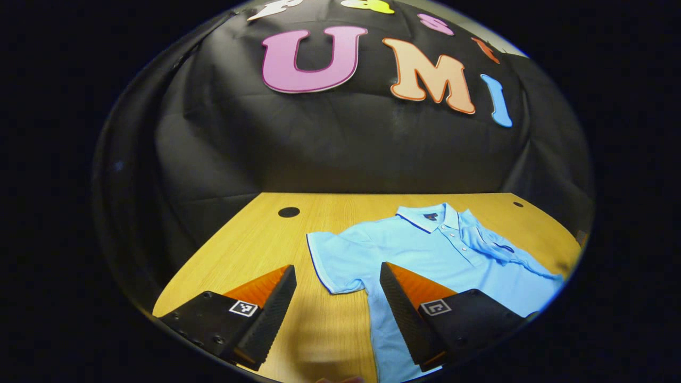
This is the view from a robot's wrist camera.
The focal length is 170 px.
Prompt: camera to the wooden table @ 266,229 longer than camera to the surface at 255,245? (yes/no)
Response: Yes

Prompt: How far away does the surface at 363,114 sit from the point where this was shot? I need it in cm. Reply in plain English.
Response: From the viewpoint of this photo, the surface at 363,114 is 40.9 cm away.

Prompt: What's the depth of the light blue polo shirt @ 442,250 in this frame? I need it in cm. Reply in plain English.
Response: The light blue polo shirt @ 442,250 lies at roughly 24.9 cm from the camera.

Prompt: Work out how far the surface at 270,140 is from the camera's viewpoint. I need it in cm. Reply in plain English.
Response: From where the picture was taken, the surface at 270,140 is about 43.6 cm away.

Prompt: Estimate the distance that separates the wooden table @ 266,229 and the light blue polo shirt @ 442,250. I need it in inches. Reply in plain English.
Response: The 3D distance between the wooden table @ 266,229 and the light blue polo shirt @ 442,250 comes to 13.4 in.

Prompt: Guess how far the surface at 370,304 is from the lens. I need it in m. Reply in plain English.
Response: Looking through the camera, the surface at 370,304 is about 0.160 m away.

